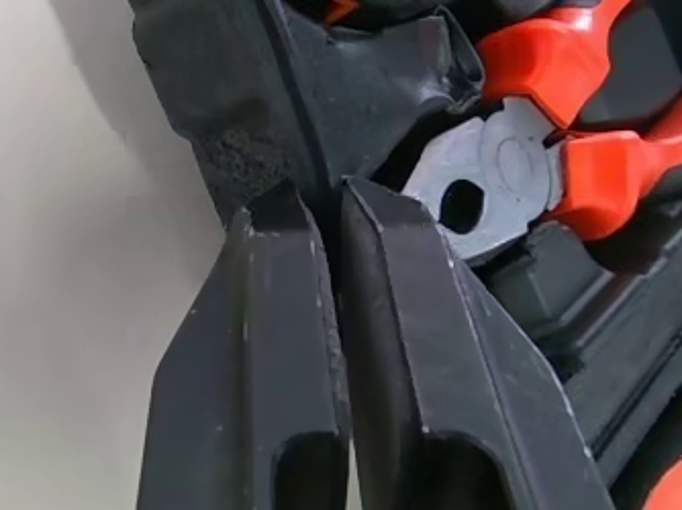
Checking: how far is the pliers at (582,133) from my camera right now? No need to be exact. 0.15 m
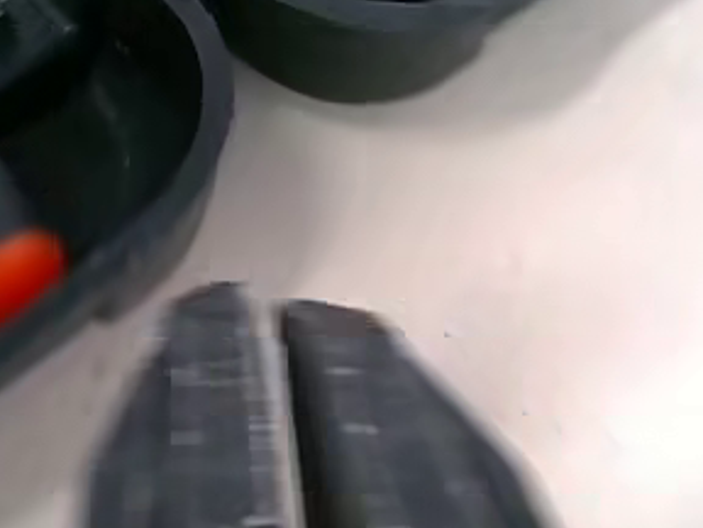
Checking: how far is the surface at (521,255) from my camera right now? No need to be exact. 0.17 m
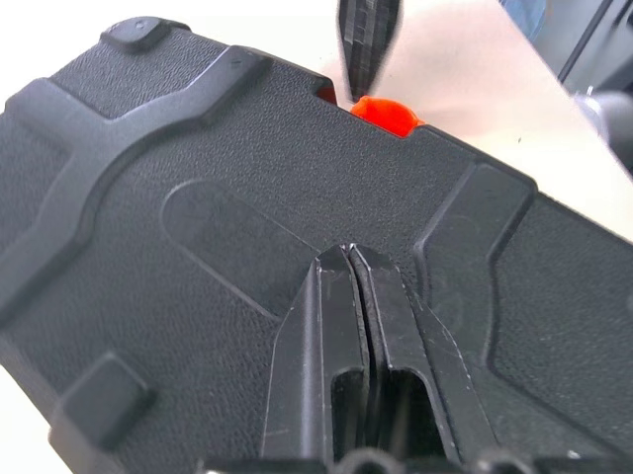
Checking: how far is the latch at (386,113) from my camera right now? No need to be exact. 0.15 m
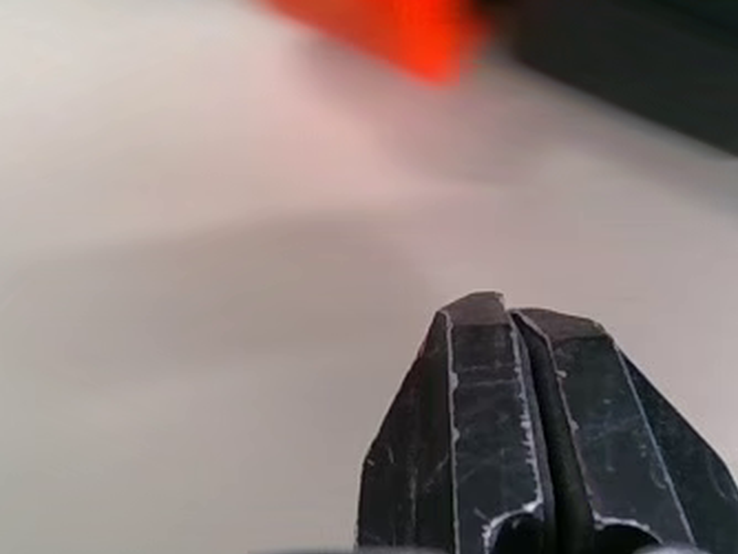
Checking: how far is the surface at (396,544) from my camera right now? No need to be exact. 0.06 m
